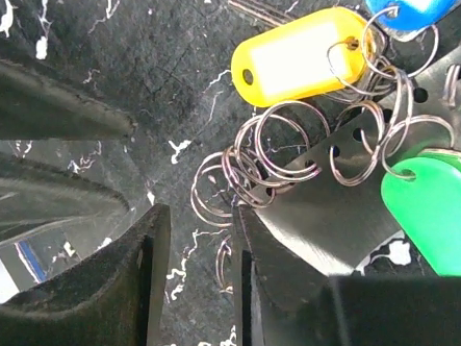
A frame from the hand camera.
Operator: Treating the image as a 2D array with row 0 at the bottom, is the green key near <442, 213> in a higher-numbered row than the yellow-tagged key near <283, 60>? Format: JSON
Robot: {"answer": "no"}
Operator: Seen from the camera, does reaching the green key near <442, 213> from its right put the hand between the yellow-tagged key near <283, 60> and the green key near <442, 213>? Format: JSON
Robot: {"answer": "no"}
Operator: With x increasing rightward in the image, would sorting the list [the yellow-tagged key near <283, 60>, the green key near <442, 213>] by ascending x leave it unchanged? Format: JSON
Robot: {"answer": "yes"}
